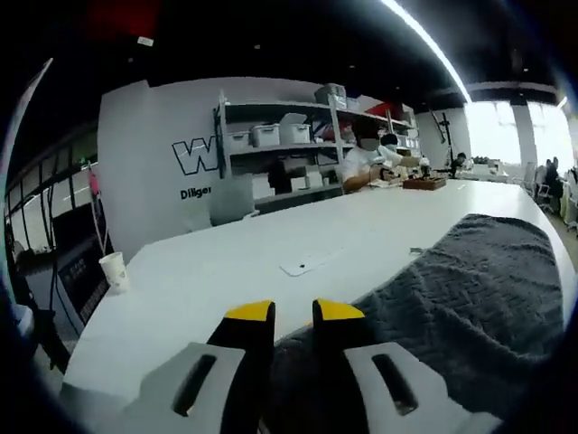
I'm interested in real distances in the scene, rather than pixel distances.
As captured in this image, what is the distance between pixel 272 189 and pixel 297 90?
207.5 centimetres

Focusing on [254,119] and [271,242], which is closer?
[271,242]

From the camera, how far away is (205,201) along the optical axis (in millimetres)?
2668

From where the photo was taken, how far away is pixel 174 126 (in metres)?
2.24

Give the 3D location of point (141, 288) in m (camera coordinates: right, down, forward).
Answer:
(-0.352, 0.169, 0.319)

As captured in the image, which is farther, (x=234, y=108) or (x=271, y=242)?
(x=234, y=108)

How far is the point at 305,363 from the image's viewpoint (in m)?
0.15

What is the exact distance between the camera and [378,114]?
4021 millimetres

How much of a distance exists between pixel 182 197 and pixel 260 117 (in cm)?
166.9

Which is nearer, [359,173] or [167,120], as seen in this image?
[359,173]

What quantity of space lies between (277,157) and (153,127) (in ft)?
6.88

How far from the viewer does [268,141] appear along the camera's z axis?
222.0cm

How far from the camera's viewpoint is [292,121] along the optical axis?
234.1cm

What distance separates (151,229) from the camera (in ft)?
7.28

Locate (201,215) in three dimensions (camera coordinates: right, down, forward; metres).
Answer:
(-1.356, -0.011, 2.654)

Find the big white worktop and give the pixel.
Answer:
(236, 272)

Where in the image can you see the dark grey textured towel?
[461,289]

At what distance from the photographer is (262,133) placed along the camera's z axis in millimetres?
2164

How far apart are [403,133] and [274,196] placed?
4192mm
